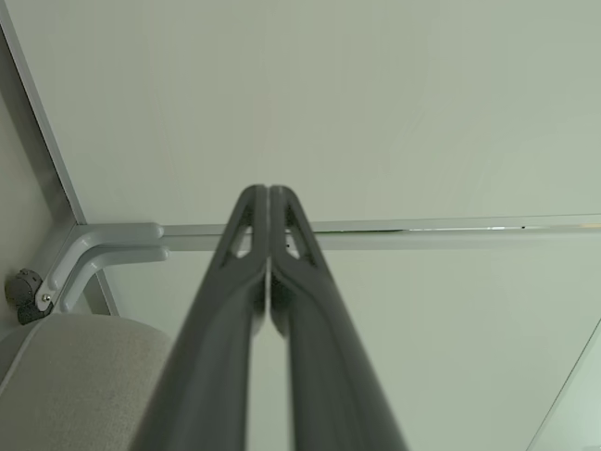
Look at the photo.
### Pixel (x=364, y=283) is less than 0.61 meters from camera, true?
no

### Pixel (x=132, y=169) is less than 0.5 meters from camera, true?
no

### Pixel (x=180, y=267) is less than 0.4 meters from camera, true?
no

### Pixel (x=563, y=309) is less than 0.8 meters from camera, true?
no

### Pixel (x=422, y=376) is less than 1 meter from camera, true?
no

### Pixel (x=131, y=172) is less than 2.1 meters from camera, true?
yes

